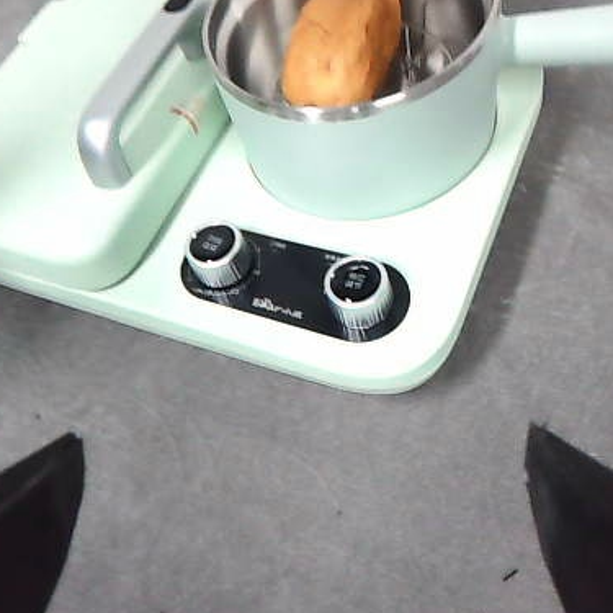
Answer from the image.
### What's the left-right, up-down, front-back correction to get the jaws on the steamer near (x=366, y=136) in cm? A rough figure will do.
3 cm to the right; 1 cm up; 26 cm forward

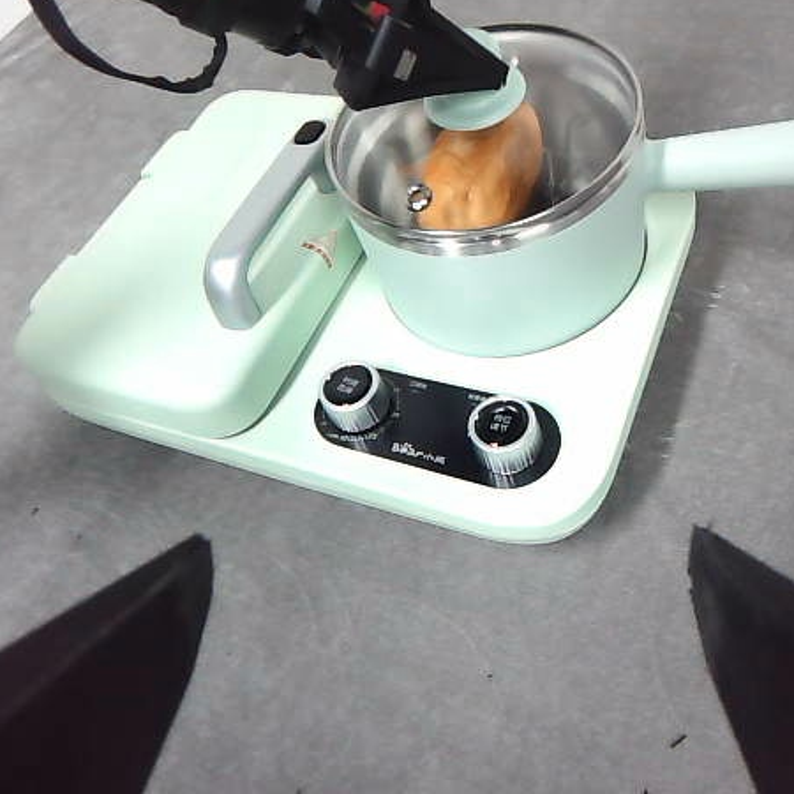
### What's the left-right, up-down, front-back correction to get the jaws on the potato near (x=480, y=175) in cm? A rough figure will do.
1 cm to the right; 2 cm up; 29 cm forward

